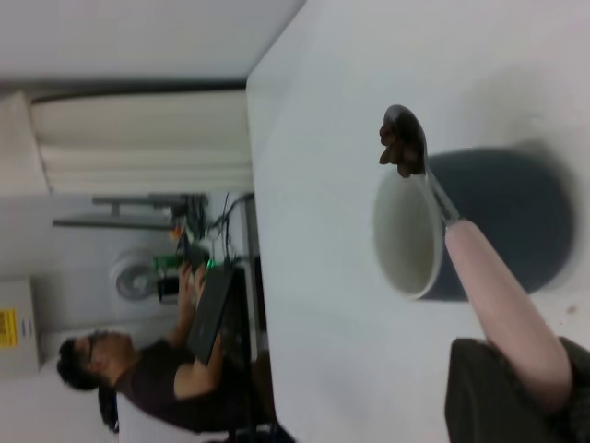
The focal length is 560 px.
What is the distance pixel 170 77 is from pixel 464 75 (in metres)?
0.626

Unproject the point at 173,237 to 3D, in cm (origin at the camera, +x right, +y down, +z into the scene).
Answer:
(-53.1, 5.0, 256.2)

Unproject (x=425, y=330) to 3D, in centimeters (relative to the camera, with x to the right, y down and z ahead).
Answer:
(11.3, 8.7, 46.8)

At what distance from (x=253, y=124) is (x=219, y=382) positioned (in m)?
1.116

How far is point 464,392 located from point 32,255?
291.6cm

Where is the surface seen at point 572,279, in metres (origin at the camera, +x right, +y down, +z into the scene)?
(0.157, 0.029, 0.315)

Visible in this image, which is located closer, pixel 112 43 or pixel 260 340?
pixel 112 43

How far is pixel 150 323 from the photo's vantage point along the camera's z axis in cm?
291.0

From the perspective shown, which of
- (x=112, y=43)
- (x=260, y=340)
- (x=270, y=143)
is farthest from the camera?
(x=260, y=340)

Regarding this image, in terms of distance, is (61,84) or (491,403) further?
(61,84)

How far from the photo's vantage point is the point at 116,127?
0.896 metres

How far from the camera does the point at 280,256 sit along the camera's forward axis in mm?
835

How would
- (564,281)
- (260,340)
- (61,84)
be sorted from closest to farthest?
1. (564,281)
2. (61,84)
3. (260,340)

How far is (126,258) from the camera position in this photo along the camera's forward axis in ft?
9.243

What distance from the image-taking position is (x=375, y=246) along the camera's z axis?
347 mm

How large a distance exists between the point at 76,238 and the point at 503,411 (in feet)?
9.478

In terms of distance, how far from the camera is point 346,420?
0.654 metres

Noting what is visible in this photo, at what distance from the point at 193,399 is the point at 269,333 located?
1.006 m

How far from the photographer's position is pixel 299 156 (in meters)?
0.718

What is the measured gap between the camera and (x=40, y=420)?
2.702m

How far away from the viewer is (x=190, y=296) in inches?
82.59

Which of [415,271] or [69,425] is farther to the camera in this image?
[69,425]

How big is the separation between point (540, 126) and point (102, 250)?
2708 mm
